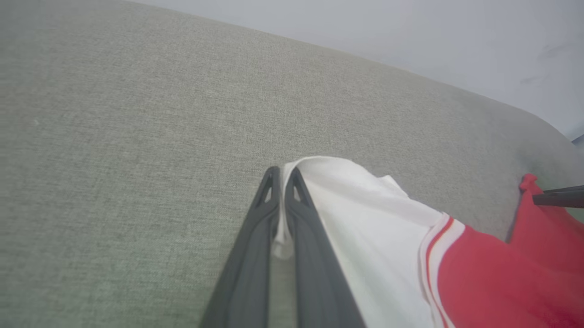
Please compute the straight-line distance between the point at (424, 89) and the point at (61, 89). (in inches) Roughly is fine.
17 in.
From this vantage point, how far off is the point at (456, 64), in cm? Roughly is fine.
58 cm.
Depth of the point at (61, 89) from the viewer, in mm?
169 mm.
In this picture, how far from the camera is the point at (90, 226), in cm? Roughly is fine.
12 cm.
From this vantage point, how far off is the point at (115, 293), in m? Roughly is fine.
0.11 m.
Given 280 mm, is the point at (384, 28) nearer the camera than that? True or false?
False.
